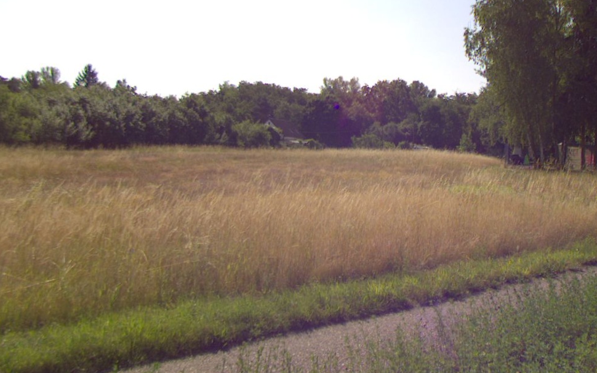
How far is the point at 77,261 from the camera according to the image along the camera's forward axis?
6410 millimetres

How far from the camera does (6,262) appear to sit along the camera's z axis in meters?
5.85

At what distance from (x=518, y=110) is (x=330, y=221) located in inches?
1428

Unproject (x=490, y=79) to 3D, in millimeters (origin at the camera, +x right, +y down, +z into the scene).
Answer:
(15567, -8323, 48073)

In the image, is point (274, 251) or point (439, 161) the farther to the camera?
point (439, 161)

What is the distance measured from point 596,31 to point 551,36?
9.70 ft

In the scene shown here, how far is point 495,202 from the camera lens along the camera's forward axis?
11.2 meters

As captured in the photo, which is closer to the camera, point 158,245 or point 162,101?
point 158,245

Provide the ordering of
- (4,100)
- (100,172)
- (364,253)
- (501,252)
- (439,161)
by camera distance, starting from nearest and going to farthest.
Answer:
(364,253)
(501,252)
(100,172)
(439,161)
(4,100)

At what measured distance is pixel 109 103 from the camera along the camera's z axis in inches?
2646

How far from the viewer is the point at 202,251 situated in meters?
7.16

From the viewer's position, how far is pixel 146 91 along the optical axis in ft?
264

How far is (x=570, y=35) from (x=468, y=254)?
40280 millimetres

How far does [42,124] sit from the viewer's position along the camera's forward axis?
59022mm

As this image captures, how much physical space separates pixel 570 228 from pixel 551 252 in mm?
2091

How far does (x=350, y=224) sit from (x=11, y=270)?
4.24 metres

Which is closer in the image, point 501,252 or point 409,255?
point 409,255

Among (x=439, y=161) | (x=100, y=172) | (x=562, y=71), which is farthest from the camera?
(x=562, y=71)

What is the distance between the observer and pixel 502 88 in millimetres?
43463

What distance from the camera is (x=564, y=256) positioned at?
874cm

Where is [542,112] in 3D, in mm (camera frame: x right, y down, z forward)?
(17442, -5071, 42143)

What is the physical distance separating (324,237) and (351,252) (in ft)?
1.58

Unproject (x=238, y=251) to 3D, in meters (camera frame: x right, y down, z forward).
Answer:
(-0.68, 0.73, 7.22)
